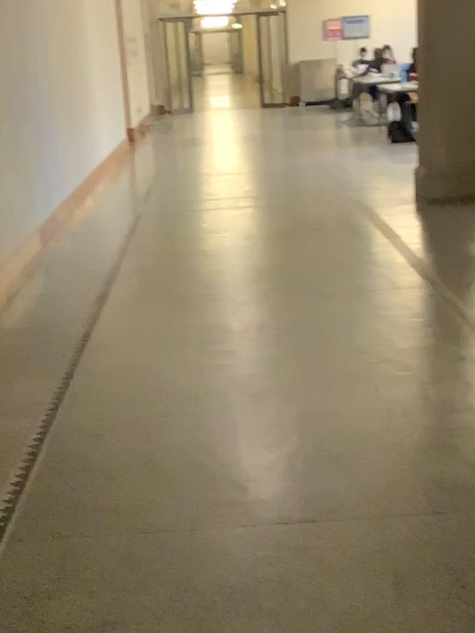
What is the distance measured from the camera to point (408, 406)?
187 inches

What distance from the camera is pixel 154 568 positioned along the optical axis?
344 cm

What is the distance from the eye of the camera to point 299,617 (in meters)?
3.10

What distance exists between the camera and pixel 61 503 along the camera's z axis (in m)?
3.97

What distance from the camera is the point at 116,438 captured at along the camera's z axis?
458 centimetres

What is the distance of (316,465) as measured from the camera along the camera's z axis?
418cm

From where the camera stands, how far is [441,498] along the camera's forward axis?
3.82 meters
